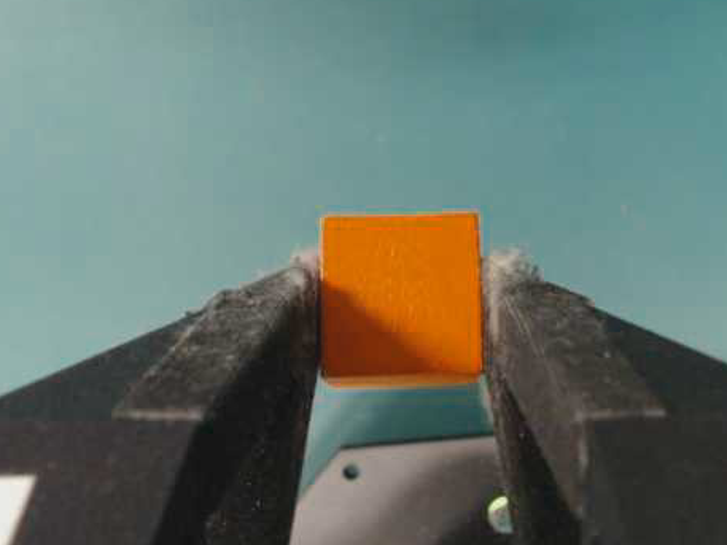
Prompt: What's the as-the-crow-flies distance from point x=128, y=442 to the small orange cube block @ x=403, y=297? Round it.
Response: Roughly 2 inches

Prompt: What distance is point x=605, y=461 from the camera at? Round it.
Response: Roughly 3 inches

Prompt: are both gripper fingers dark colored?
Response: Yes, both are dark.

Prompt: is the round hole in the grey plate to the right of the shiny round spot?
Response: No, the hole is on the left of it.

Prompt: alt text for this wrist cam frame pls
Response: Orange block between two dark gripper fingers over a teal surface

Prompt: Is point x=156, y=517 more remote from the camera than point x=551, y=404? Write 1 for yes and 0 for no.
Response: 0

